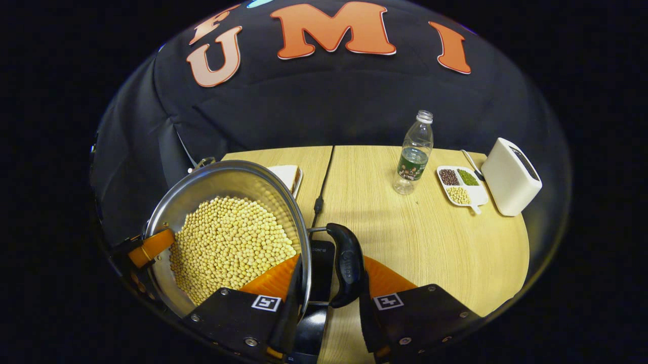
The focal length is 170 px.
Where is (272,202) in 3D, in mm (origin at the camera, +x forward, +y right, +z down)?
(191, -57, 7)

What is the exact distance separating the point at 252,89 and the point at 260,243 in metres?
0.58

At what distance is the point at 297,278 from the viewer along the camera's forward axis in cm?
9.6

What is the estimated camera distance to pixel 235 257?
17.0 centimetres

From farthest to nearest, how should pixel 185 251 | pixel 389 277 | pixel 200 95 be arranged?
pixel 200 95, pixel 185 251, pixel 389 277

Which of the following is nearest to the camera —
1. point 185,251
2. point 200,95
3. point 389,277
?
point 389,277

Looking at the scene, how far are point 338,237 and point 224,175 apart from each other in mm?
172

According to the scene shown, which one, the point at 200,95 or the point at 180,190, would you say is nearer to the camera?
the point at 180,190

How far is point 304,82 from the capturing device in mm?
420

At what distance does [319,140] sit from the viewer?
0.61 meters

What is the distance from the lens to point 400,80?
375 mm

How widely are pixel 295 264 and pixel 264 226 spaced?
9.8 centimetres

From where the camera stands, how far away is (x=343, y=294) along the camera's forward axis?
0.316 ft

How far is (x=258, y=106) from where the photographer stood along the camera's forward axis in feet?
1.61

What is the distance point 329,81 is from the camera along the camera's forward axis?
0.41 meters

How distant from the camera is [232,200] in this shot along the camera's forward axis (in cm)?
21.9

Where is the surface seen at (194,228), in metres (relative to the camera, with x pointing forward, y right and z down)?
(0.194, -0.191, 0.053)

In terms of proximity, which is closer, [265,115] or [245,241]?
[245,241]

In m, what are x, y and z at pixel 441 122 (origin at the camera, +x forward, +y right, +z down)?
(0.461, 0.474, -0.336)

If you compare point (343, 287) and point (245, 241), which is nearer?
point (343, 287)

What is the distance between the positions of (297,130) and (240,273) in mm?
568

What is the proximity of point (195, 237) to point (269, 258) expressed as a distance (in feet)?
0.42

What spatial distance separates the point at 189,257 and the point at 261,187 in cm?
16.6
